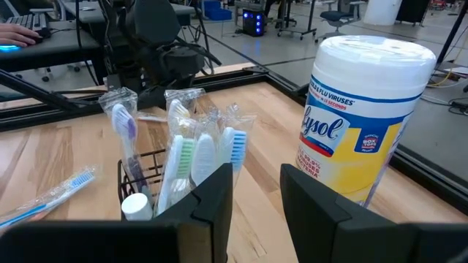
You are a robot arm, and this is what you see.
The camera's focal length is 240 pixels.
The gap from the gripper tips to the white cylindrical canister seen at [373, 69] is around 15.9 centimeters.
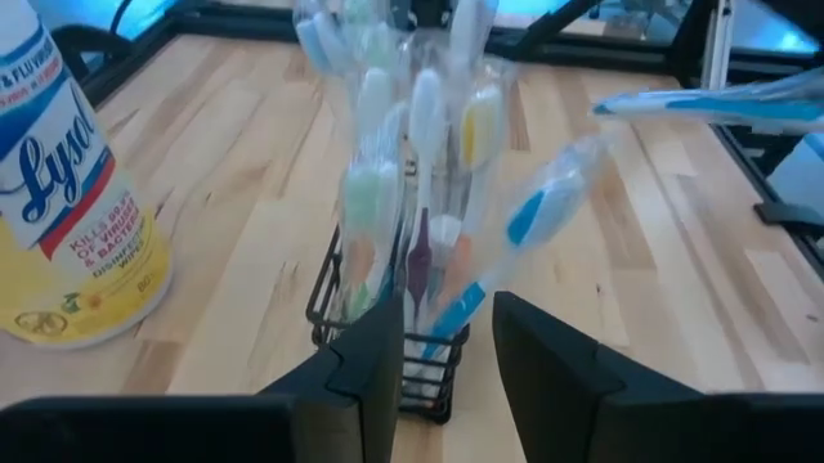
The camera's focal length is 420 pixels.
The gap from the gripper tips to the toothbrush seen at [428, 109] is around 8.1 centimeters.
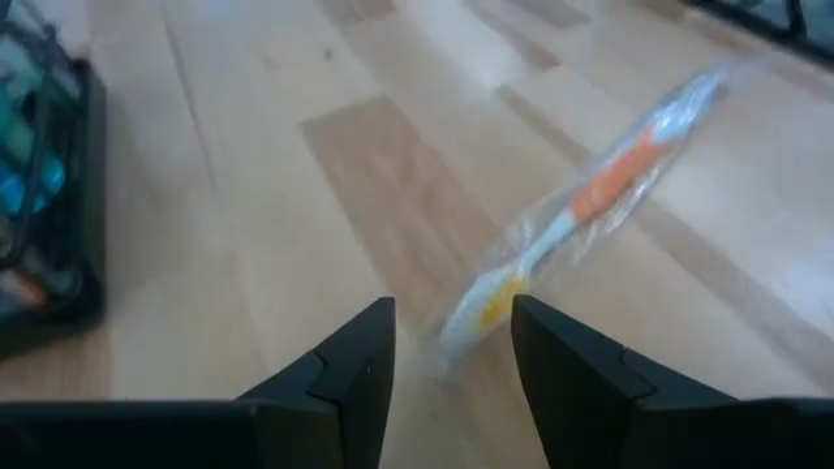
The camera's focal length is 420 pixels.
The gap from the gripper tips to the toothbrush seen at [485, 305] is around 2.8 centimeters.
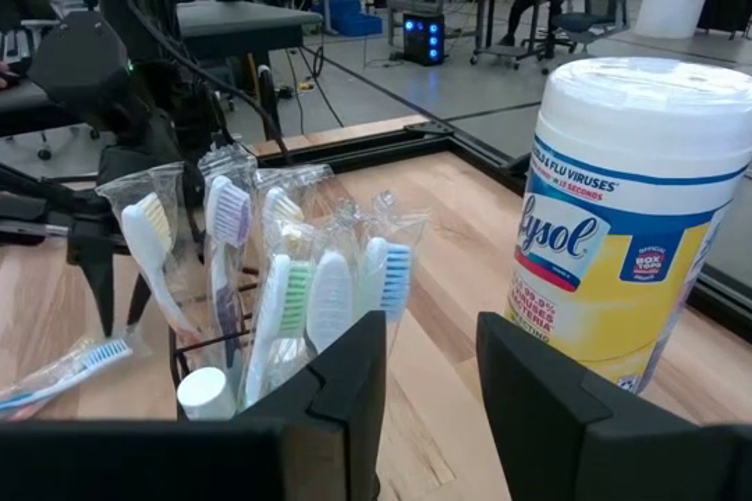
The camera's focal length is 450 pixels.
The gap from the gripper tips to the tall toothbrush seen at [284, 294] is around 6.1 centimeters.
